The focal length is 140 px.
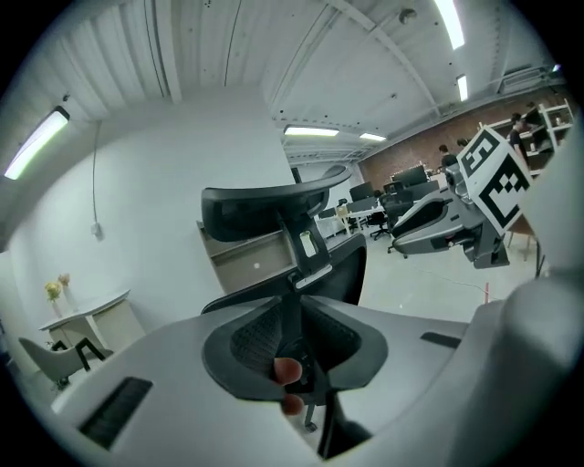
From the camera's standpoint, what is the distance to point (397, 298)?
116.4 centimetres

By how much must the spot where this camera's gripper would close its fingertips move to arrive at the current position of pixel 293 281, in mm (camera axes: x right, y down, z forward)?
(-4, 41, 143)

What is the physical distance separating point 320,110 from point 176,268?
3.237 meters

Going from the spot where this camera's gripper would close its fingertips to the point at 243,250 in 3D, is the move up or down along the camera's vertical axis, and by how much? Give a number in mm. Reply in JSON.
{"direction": "down", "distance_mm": 97}

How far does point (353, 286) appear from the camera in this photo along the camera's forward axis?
450mm

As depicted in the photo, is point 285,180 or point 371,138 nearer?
point 285,180

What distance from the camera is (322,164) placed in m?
4.662

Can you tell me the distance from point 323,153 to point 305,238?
4.770m

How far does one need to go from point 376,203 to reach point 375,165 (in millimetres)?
3145

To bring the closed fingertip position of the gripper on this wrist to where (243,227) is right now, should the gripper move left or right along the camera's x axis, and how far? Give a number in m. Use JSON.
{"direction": "left", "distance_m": 0.108}

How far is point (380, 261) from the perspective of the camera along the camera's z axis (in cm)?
201.1

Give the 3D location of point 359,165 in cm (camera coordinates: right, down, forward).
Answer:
(288.0, -280.6, 512.1)

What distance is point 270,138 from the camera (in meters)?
1.261

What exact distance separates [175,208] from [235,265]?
679 millimetres

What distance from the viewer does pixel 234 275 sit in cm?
104.0

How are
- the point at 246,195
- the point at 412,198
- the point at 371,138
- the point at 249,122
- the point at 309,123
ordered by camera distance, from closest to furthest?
the point at 246,195
the point at 249,122
the point at 412,198
the point at 309,123
the point at 371,138

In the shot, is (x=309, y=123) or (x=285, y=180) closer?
(x=285, y=180)

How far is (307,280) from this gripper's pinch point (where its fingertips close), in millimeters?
159

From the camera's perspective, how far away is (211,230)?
259mm

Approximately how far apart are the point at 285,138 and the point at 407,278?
325.1cm

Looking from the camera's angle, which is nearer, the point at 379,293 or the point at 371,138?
the point at 379,293

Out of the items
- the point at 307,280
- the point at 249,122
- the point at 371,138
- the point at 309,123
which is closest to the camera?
the point at 307,280

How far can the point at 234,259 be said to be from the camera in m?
1.049

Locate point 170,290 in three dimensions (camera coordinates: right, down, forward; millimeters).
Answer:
(-963, 466, 835)

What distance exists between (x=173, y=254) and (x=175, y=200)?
1.431 ft

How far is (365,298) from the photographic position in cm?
139.5

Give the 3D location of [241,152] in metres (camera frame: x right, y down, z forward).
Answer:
(-0.465, -0.738, 1.135)
